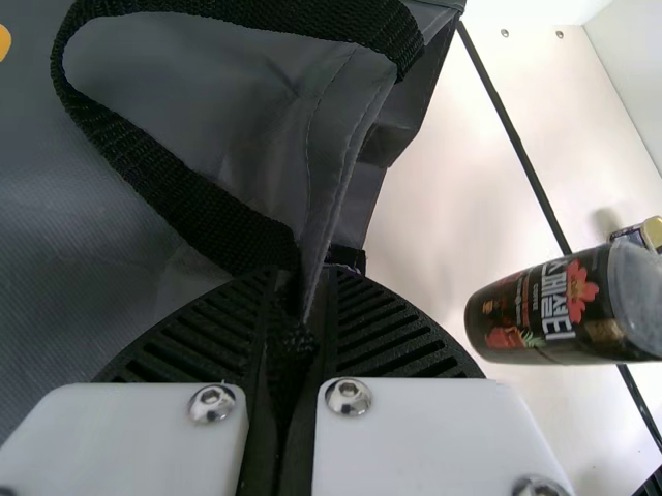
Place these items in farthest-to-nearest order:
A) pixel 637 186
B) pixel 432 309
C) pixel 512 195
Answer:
pixel 637 186, pixel 512 195, pixel 432 309

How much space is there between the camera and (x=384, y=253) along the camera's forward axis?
1.233 feet

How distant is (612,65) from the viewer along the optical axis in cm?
65.1

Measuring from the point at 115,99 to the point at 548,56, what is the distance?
63.1 centimetres

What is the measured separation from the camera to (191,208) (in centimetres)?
16.6

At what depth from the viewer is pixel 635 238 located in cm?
50.5

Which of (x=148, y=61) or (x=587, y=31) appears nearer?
(x=148, y=61)

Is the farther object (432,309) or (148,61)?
(432,309)

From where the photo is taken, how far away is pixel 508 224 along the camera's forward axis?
45.7 centimetres

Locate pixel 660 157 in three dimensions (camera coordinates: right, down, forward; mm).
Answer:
(519, -133, 630)

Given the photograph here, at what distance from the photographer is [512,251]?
44.7 centimetres

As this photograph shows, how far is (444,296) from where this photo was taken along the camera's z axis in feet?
1.281

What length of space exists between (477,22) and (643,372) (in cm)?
49.5

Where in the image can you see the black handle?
(155, 185)

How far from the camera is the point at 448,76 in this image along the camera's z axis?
1.594ft

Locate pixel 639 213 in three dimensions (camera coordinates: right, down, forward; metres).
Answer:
(0.447, -0.041, 0.578)

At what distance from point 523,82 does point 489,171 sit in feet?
0.583

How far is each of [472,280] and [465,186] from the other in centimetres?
10.7
